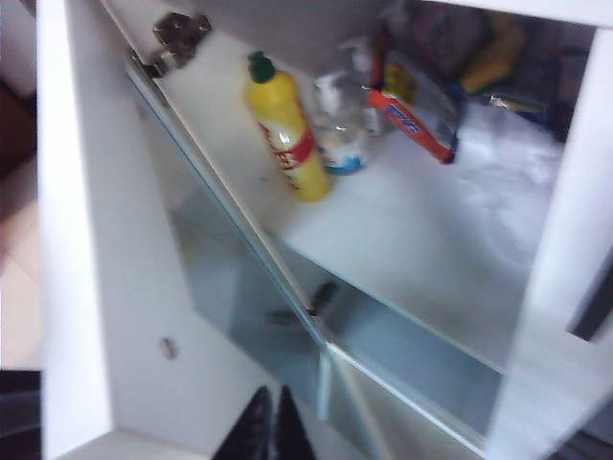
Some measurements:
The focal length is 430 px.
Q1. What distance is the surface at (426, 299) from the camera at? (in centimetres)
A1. 51.8cm

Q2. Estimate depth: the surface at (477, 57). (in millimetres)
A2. 657mm

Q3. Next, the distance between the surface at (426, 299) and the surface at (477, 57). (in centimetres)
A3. 38.5cm

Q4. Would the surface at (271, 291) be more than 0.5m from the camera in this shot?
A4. yes

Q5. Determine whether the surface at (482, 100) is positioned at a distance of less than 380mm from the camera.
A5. no

